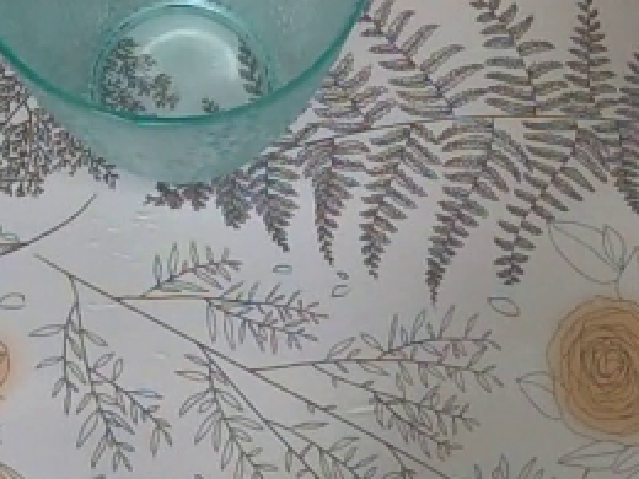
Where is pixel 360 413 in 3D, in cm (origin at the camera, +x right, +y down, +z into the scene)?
(1.1, 4.7, 26.0)

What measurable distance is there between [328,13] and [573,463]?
143 mm

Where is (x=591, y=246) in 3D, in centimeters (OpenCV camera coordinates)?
(7.9, 0.2, 27.6)

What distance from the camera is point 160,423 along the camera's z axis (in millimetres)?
254

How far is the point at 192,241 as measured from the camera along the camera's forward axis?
263 millimetres

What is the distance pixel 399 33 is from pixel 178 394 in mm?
121

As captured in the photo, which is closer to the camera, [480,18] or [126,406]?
[126,406]

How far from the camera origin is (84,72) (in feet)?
0.839

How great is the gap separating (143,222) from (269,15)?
65 millimetres

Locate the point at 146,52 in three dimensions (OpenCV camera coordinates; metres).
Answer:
(-0.048, -0.052, 0.268)

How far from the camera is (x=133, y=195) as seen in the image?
263 mm

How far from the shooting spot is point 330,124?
273 millimetres

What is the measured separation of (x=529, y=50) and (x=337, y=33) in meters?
0.128

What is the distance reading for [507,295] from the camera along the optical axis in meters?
0.270

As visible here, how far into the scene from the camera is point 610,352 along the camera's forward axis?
271mm

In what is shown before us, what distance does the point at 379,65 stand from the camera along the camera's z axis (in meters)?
0.278

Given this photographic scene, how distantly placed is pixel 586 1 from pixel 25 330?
0.189 metres

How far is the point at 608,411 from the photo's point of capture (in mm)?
268

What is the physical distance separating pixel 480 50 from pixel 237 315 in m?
0.106
